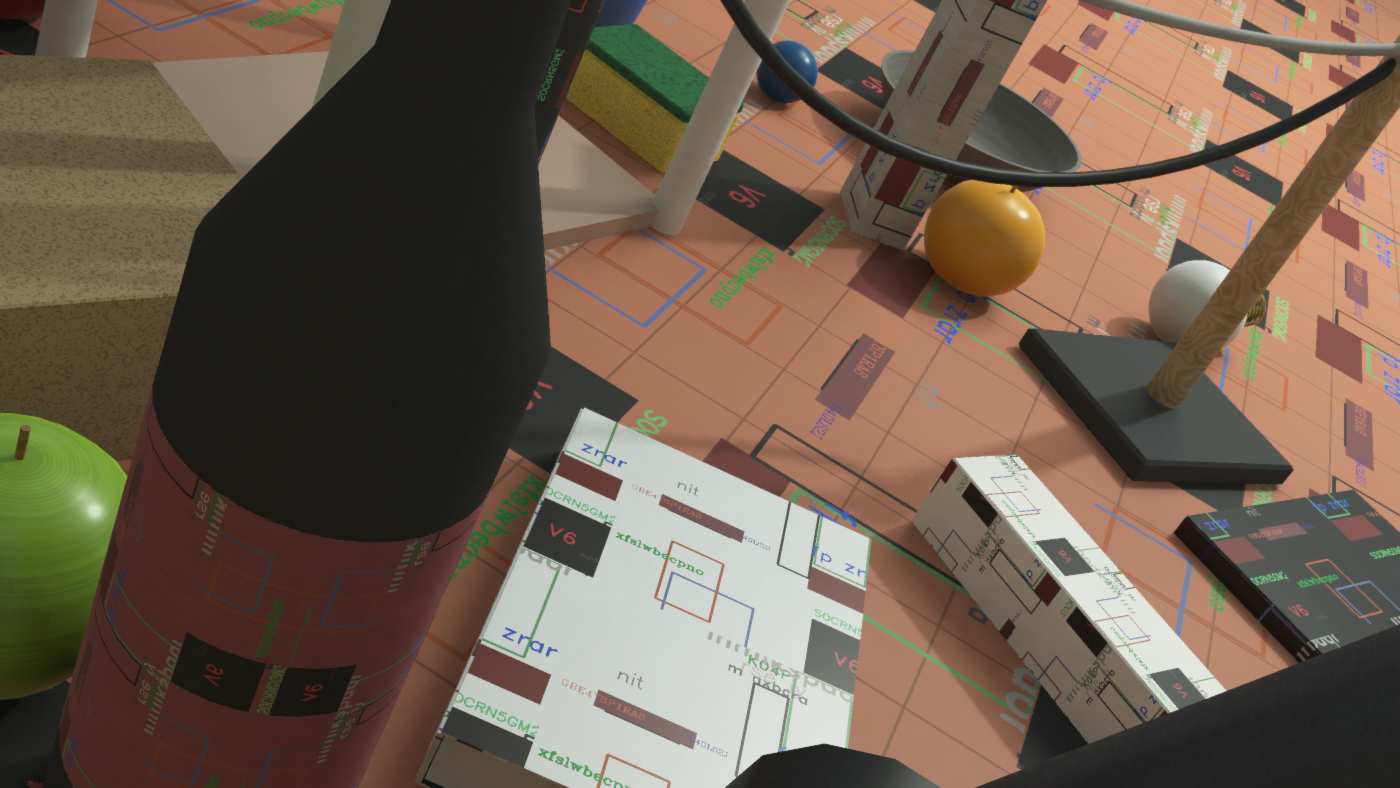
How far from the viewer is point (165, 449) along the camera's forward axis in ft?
1.028

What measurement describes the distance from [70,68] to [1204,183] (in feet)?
3.121

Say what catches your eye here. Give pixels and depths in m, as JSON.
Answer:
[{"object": "book", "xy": [655, 630], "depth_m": 0.521}]

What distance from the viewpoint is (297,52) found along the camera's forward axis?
79.5 cm

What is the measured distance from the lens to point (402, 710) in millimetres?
481

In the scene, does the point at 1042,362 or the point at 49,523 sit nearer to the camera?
the point at 49,523

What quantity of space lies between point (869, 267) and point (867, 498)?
22.4 cm

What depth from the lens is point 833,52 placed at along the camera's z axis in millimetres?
1138

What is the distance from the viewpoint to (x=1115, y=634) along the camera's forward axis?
0.607 m

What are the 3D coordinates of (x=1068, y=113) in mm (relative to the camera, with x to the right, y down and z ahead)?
(301, -229, 1257)

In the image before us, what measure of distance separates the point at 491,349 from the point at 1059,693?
1.286 feet

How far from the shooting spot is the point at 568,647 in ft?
1.633

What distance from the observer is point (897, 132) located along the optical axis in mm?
875

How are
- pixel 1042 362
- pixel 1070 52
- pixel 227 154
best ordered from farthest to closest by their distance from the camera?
pixel 1070 52 → pixel 1042 362 → pixel 227 154

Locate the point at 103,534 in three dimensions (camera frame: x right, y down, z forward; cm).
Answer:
(-15.6, 3.7, 40.3)

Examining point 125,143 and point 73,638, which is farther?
point 125,143

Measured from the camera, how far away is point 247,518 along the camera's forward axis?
0.307 m

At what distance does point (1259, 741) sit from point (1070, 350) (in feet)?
2.010
